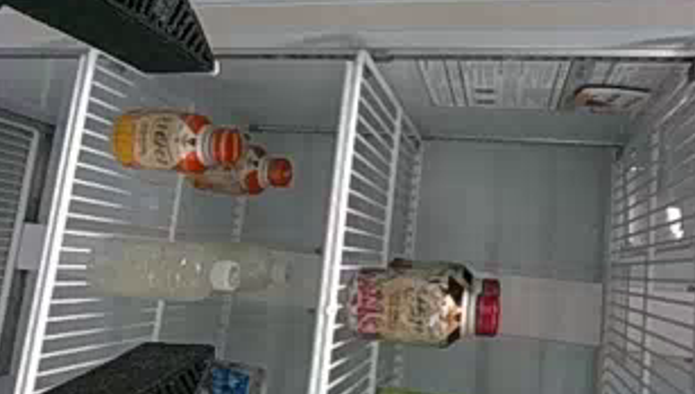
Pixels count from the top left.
depth reading for the spot at (x=254, y=243): 32 inches.
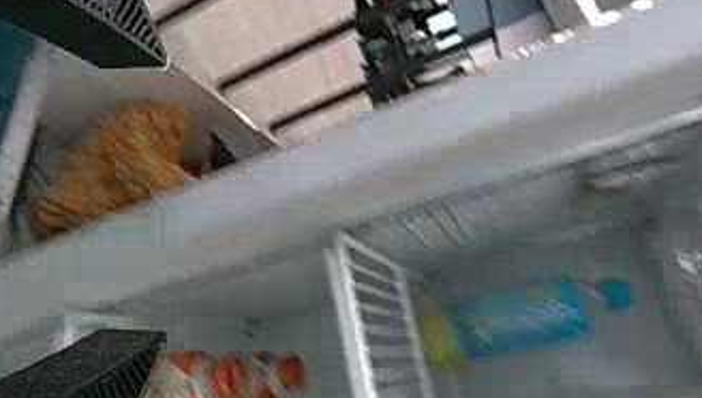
depth reading for the spot at (x=161, y=110): 50 inches.
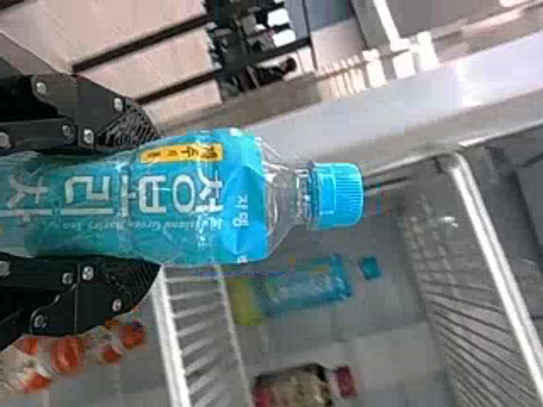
depth reading for the spot at (x=423, y=245): 20 inches.
